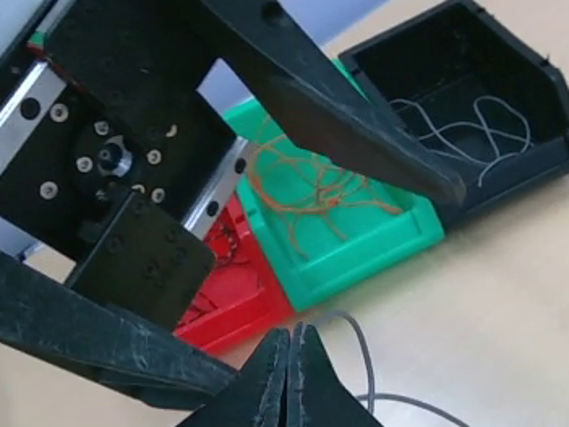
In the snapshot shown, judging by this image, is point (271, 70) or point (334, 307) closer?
point (271, 70)

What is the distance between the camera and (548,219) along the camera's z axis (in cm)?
46.0

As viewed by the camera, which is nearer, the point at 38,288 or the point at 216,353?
the point at 38,288

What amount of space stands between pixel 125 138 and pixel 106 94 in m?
0.019

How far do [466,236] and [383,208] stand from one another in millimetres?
70

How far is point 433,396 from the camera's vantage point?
0.404 m

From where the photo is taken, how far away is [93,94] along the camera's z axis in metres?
0.195

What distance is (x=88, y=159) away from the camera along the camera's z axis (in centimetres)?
20.9

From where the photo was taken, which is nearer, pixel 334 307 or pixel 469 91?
pixel 334 307

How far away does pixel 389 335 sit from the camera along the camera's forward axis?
0.444m

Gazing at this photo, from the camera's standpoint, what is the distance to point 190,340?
0.453 metres

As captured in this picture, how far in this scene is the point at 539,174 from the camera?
0.449 meters

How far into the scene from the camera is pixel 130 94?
0.664 feet

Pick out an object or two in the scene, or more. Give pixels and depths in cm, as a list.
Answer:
- green tray (419, 234): 44.8 cm
- red tray (240, 310): 45.0 cm
- black tray (548, 107): 45.9 cm

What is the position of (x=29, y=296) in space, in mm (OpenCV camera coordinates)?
(-68, 22, 172)

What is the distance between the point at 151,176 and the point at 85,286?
4.3 cm

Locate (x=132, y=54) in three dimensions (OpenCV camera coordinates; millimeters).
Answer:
(-46, -48, 199)
